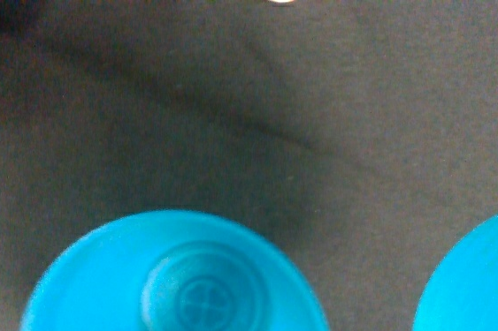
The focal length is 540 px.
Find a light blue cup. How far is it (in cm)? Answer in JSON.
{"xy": [172, 317], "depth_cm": 21.5}
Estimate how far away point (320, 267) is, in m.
0.22
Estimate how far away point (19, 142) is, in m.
0.22
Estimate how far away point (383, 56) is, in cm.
21.5
